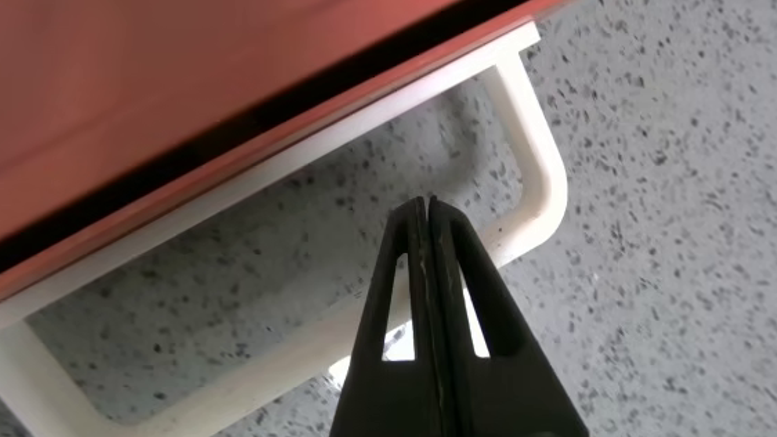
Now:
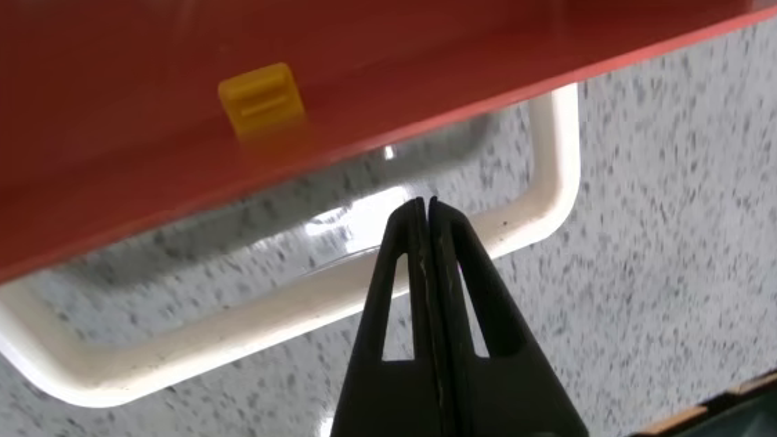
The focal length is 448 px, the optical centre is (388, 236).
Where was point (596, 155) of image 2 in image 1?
[683, 363]
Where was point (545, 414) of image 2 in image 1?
on the gripper
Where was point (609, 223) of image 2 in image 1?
[716, 416]
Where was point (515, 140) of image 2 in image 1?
[603, 371]
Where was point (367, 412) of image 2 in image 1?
on the gripper
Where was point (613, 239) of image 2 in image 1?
[727, 430]
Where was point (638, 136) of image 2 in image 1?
[717, 337]
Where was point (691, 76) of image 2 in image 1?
[750, 277]
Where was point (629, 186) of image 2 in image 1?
[725, 379]
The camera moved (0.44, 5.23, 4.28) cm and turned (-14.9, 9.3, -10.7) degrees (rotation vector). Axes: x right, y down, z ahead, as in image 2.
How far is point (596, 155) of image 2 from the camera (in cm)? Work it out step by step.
Match in image 1: (683, 363)
Lens distortion: small
Without the rotation = (683, 363) rotated by (14.9, -9.3, 10.7) degrees = (563, 278)
Parallax in y = 278 - 155 = 123 px
Pixels from centre = 278 - 236 = 42 px
Depth = (focal length * move down - pixels from centre * move ahead) / parallax = (448 * 5.23 - 42 * 4.28) / 123 = (2343.04 - 179.76) / 123 = 2163.28 / 123 = 17.6 cm
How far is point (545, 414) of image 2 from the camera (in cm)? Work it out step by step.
Match in image 1: it moves with the camera, so can't triangulate
Estimated depth ≈ 7.5 cm
